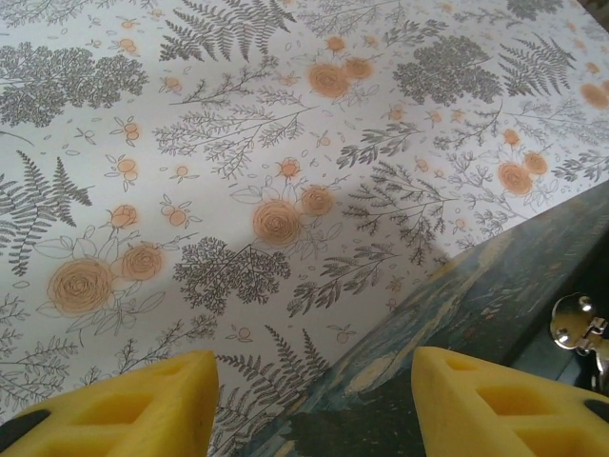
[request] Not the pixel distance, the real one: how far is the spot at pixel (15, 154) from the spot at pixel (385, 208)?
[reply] 30.1cm
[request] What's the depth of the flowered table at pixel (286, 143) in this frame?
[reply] 34.0cm
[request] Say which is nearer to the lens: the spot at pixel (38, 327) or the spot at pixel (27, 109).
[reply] the spot at pixel (38, 327)
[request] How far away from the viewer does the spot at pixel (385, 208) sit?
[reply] 33.6cm
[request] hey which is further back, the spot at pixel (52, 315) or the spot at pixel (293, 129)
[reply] the spot at pixel (293, 129)
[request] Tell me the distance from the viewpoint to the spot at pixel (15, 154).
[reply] 27.9cm
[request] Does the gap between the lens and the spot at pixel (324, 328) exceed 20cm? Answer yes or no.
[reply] yes
